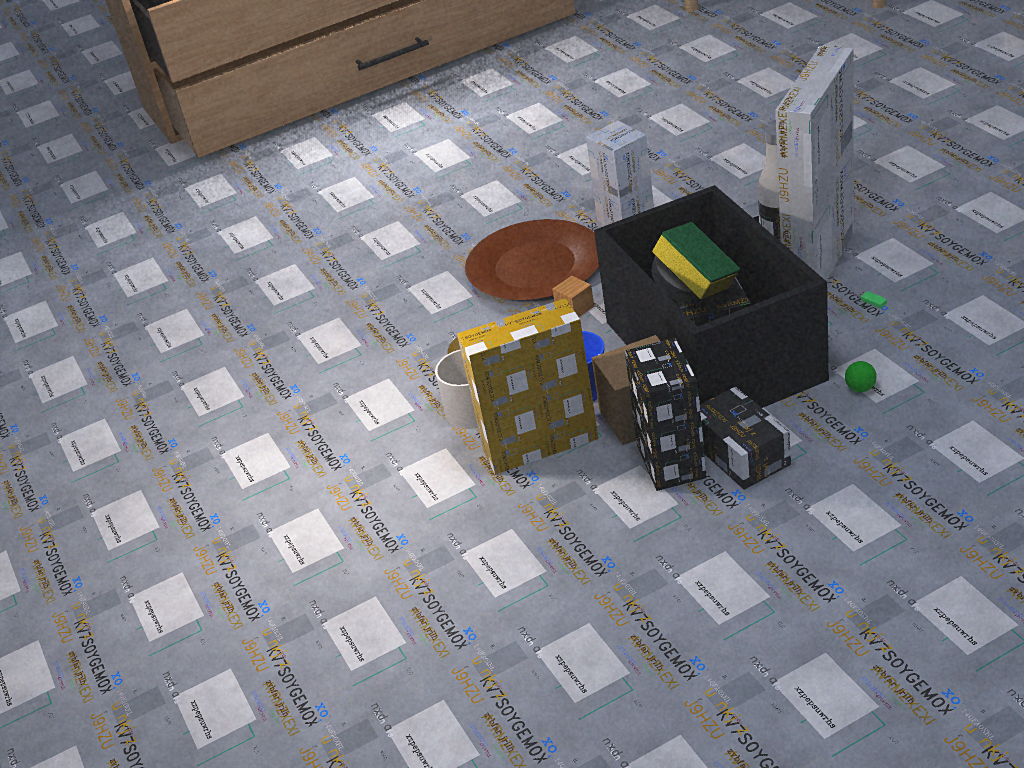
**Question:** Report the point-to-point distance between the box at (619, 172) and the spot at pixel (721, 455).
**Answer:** Around 0.55 m, point to point.

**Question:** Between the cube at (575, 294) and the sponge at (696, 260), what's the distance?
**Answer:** 0.26 m

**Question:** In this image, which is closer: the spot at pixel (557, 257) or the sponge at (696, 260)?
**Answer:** The sponge at (696, 260) is closer to the camera.

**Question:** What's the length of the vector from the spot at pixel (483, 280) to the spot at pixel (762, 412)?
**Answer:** Estimated: 0.60 m.

